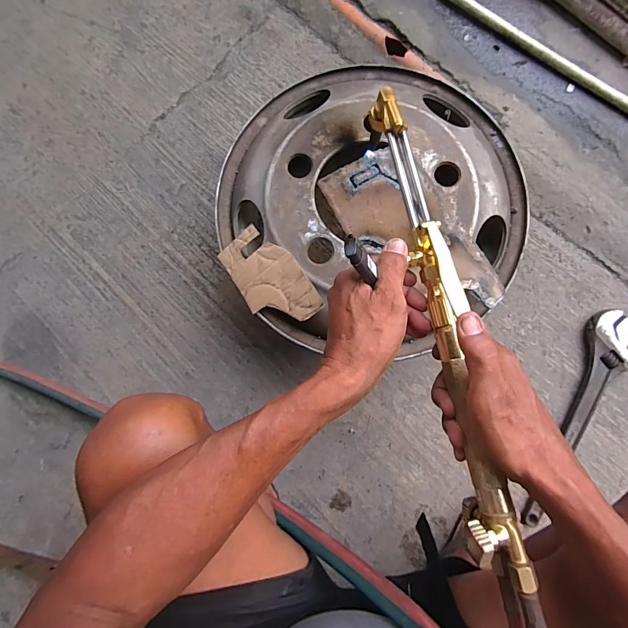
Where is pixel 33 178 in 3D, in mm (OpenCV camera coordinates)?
(-573, -281, 737)

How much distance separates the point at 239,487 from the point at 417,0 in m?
0.914

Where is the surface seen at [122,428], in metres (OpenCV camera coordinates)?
(-0.159, 0.093, 0.320)

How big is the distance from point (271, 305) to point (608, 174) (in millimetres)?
664

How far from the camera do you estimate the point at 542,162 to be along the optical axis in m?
0.627

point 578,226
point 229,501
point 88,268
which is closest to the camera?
point 229,501

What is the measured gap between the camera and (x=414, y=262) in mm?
328

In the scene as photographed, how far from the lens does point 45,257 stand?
717 mm

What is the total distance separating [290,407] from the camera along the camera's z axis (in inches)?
11.09

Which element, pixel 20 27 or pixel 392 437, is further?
pixel 20 27

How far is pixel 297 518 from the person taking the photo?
471 millimetres

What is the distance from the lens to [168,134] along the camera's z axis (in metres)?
0.715

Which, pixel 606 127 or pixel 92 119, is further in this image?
pixel 92 119

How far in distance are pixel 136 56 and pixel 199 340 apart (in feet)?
2.058

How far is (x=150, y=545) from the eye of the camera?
0.856ft

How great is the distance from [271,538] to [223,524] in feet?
0.478

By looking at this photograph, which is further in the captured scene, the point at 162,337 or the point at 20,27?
the point at 20,27

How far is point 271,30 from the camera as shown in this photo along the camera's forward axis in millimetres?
710

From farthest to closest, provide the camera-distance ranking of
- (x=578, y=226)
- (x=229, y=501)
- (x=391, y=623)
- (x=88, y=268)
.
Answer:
(x=88, y=268), (x=578, y=226), (x=391, y=623), (x=229, y=501)

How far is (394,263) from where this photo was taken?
0.298m

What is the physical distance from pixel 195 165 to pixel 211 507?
2.079 feet

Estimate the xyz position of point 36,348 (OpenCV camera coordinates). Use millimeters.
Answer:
(-515, 60, 702)

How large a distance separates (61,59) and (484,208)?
36.85 inches
